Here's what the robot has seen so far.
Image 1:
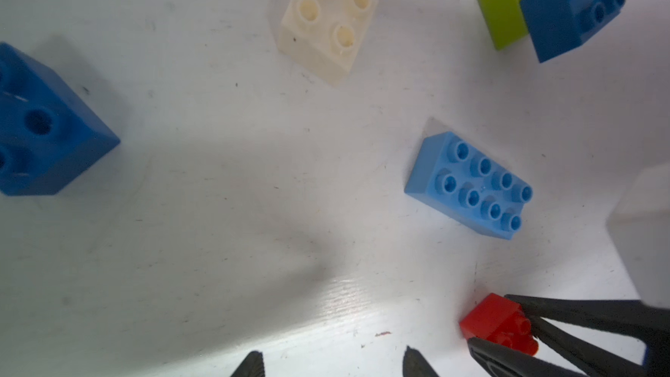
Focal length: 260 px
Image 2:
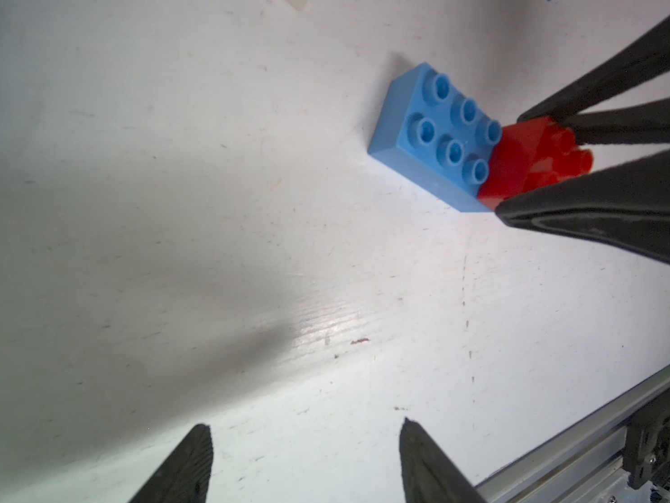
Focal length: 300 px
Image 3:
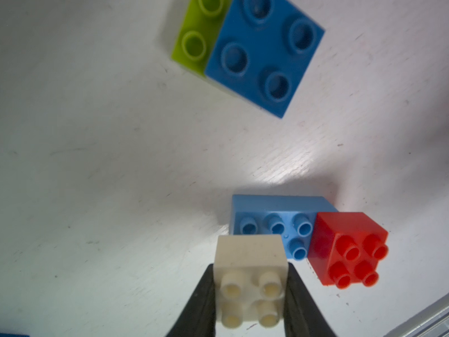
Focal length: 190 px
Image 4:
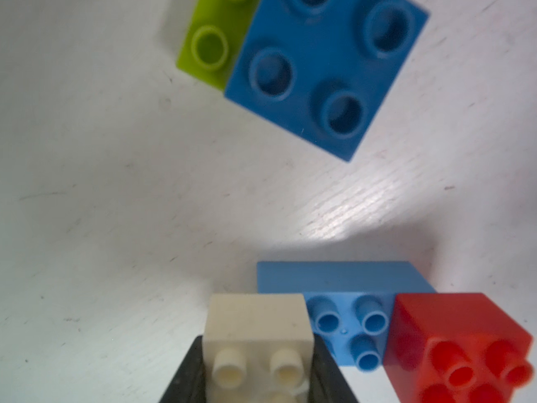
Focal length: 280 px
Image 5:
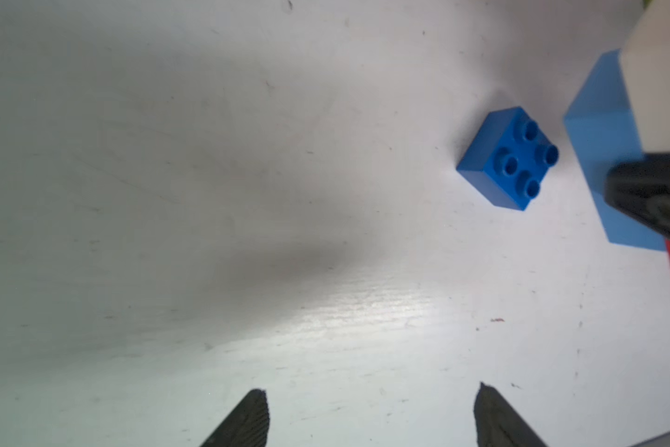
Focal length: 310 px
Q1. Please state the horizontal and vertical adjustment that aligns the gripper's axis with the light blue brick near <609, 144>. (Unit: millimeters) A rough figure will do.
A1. right by 77 mm, then up by 65 mm

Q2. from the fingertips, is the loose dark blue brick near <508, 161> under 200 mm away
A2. yep

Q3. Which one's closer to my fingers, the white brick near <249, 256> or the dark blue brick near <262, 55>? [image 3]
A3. the white brick

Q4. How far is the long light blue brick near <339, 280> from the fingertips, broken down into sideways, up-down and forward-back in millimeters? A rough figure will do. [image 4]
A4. right by 28 mm, then up by 17 mm, then forward by 13 mm

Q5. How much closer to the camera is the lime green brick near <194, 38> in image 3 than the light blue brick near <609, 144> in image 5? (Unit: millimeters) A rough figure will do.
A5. 29 mm

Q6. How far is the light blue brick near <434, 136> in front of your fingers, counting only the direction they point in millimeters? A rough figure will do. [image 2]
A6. 61 mm

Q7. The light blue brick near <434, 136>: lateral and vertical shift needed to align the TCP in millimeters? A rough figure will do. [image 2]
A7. right by 47 mm, then up by 78 mm

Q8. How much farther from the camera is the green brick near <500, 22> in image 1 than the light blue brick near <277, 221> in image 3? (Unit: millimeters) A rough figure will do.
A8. 34 mm

